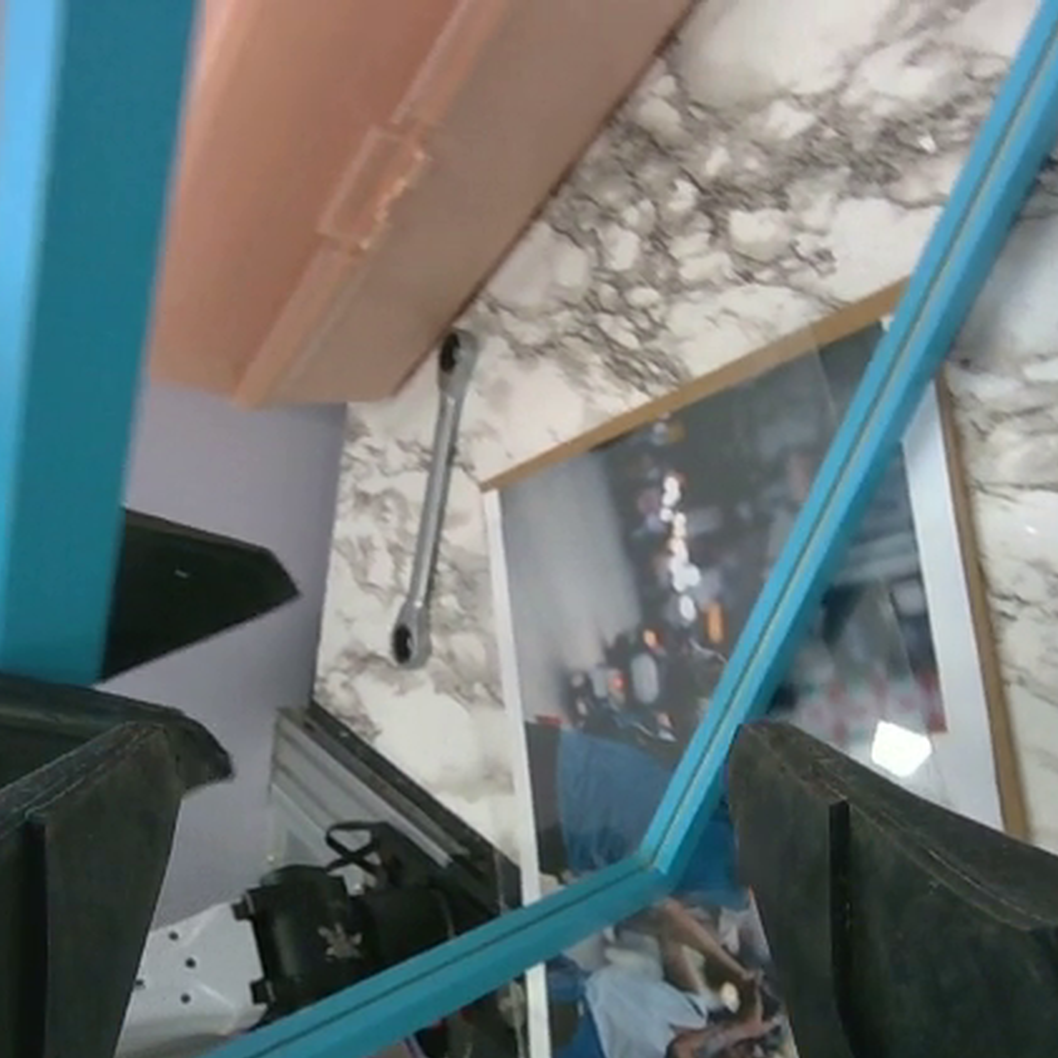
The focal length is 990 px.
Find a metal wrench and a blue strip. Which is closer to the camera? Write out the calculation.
Metal wrench: at (456, 358), depth ≈ 65.1 cm
Blue strip: at (54, 576), depth ≈ 17.5 cm
Compare the depths: 17.5 < 65.1
Closer: blue strip
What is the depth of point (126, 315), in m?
0.16
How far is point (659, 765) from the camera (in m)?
0.49
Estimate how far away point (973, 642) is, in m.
0.36
